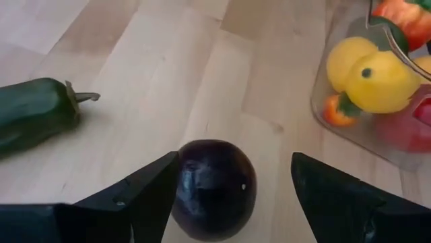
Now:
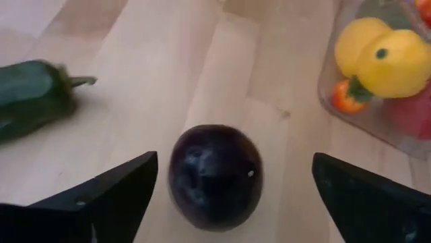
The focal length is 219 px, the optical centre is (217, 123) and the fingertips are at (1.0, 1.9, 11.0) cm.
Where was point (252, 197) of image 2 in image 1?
[245, 209]
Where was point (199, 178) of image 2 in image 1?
[196, 191]
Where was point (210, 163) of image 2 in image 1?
[205, 177]
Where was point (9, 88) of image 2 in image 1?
[18, 104]
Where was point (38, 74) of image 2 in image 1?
[46, 91]
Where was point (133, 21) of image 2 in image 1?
[136, 39]
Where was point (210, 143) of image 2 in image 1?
[205, 158]
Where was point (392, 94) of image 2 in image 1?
[377, 110]
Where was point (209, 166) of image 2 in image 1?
[204, 179]
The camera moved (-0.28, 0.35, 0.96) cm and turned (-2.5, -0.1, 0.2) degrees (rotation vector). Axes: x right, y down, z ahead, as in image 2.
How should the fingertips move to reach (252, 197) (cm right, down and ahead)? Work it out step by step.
Same point in image 1: (245, 209)
Lens distortion: small
Corrected for the turn = (245, 209) rotated by (2.5, 0.1, -0.2) degrees = (245, 198)
Parallax in x = 245 - 252 = -7 px, too small to triangulate
Estimated depth: about 12.9 cm
Right of the camera = (x - centre x) * depth / focal length = (252 - 217) * 12.9 / 219 = 2.1 cm
Down from the camera = (y - centre y) * depth / focal length = (197 - 123) * 12.9 / 219 = 4.4 cm
Offset = (right, down, depth) - fingertips = (2.1, 4.4, 12.9) - (1.0, 1.9, 11.0) = (1.1, 2.5, 1.9) cm
Would the fingertips close on that exact spot? no
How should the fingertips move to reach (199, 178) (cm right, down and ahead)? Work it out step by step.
Same point in image 1: (196, 191)
Lens distortion: small
Corrected for the turn = (196, 191) rotated by (2.5, 0.1, -0.2) degrees = (197, 181)
Parallax in y = 181 - 178 = 3 px, too small to triangulate
Estimated depth: about 11.9 cm
Right of the camera = (x - centre x) * depth / focal length = (199 - 217) * 11.9 / 219 = -1.0 cm
Down from the camera = (y - centre y) * depth / focal length = (178 - 123) * 11.9 / 219 = 3.0 cm
Offset = (right, down, depth) - fingertips = (-1.0, 3.0, 11.9) - (1.0, 1.9, 11.0) = (-2.0, 1.1, 0.9) cm
Would the fingertips close on that exact spot? maybe
